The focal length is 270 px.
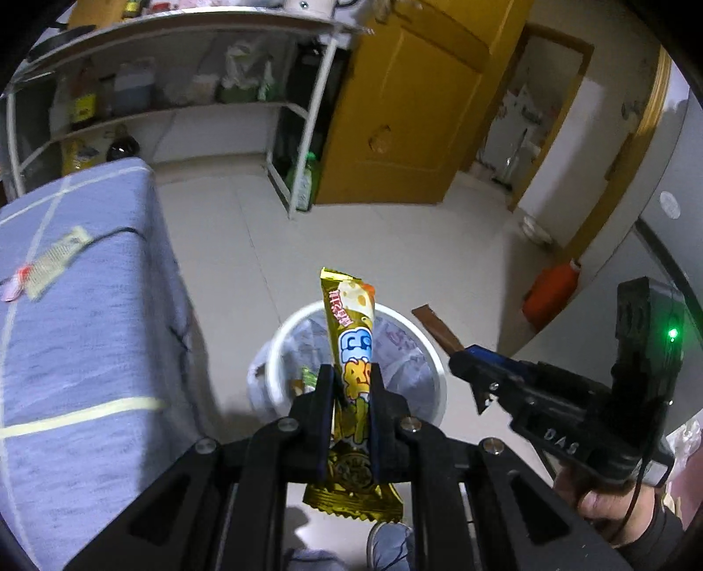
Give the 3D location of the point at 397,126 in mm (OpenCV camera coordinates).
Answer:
(202, -716, 920)

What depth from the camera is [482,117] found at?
103.6 centimetres

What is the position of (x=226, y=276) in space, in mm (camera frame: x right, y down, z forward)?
(-345, -73, 711)

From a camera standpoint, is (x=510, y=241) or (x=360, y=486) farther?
(x=510, y=241)

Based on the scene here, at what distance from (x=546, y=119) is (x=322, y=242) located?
3.544 metres

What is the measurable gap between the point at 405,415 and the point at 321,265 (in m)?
0.778

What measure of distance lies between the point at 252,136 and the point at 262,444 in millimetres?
1326

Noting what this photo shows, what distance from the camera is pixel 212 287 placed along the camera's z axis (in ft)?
2.199

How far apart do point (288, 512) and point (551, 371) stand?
0.490m

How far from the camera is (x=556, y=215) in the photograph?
5.596ft

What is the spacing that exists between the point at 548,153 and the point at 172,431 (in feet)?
8.588

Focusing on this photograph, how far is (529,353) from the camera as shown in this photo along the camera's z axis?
0.619 metres

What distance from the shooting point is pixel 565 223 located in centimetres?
166.5

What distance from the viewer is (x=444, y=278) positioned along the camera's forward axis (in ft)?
3.253

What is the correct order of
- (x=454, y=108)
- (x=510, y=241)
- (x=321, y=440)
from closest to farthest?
(x=321, y=440), (x=454, y=108), (x=510, y=241)

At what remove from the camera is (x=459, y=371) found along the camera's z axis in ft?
0.534

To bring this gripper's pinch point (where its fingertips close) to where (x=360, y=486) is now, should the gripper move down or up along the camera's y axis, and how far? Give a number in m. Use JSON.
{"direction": "down", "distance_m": 0.034}

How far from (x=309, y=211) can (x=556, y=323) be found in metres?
0.940

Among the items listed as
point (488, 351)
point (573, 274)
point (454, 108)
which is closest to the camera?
point (488, 351)

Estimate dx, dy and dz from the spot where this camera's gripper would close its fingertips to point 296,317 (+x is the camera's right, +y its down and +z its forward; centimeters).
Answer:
(-6.9, -1.4, 23.1)

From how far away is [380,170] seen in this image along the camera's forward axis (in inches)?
42.19

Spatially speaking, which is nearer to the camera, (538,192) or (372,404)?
(372,404)

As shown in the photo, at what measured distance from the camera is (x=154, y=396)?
0.115 metres

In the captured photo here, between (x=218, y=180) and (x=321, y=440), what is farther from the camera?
(x=218, y=180)

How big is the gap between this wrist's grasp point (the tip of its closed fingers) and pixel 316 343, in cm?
29.4

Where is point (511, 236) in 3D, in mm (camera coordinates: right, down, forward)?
(1131, -449, 1588)

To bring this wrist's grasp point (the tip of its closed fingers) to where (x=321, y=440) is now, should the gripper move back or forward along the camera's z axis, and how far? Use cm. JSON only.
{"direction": "back", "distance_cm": 5.5}
